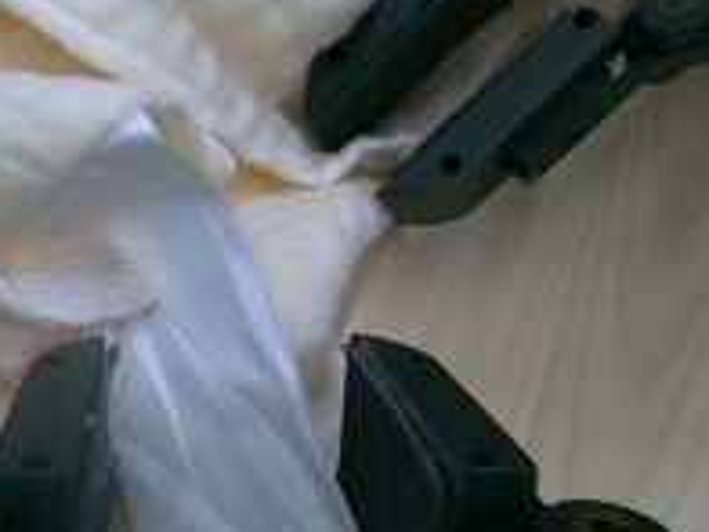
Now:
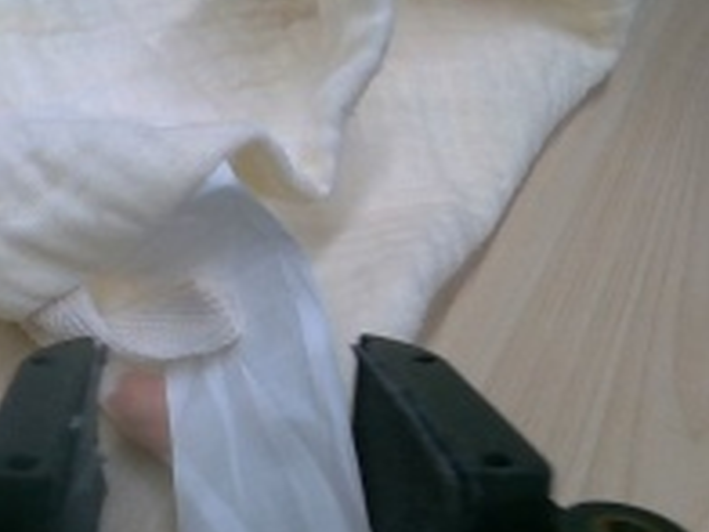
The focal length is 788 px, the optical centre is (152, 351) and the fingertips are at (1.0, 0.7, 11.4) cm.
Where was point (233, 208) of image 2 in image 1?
[148, 158]
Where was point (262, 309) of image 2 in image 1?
[186, 266]
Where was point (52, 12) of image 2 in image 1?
out of view
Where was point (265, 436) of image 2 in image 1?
[209, 400]
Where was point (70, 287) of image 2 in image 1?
out of view
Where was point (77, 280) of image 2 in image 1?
out of view
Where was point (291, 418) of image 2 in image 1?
[235, 380]
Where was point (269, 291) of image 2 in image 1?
[193, 246]
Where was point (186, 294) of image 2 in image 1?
[99, 254]
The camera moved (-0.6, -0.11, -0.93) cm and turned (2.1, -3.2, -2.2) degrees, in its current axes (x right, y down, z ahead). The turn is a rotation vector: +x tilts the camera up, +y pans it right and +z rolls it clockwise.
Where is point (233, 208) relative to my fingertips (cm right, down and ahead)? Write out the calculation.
Same point in image 1: (148, 158)
Lens distortion: small
Corrected for the turn = (148, 158) rotated by (-2.1, 3.2, 2.2) degrees = (199, 189)
Disparity in x = 199 - 233 = -34 px
Pixels from centre = 199 - 152 = 47 px
Depth = (focal length × move right - pixels from centre × move ahead) / disparity = (788 × (-0.6) - 47 × (-0.93)) / (-34) = (-472.8 - (-43.71)) / (-34) = -429.09 / (-34) = 12.6 cm
Right of the camera = (x - centre x) × depth / focal length = (233 - 152) × 12.6 / 788 = 1.3 cm
Down from the camera = (y - centre y) × depth / focal length = (208 - 351) × 12.6 / 788 = -2.3 cm
From the fingertips = (right, down, depth) - fingertips = (1.3, -2.3, 12.6) - (1.0, 0.7, 11.4) = (0.3, -3.0, 1.2) cm
Would the fingertips close on that exact spot? no
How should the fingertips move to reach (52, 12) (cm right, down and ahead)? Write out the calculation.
Same point in image 1: out of view, so can't triangulate
Estimated depth ≈ 16.5 cm
Right of the camera = (x - centre x) × depth / focal length = (52 - 152) × 16.5 / 788 = -2.1 cm
Down from the camera = (y - centre y) × depth / focal length = (12 - 351) × 16.5 / 788 = -7.1 cm
From the fingertips = (right, down, depth) - fingertips = (-2.1, -7.1, 16.5) - (1.0, 0.7, 11.4) = (-3.1, -7.8, 5.1) cm
Would the fingertips close on that exact spot? no
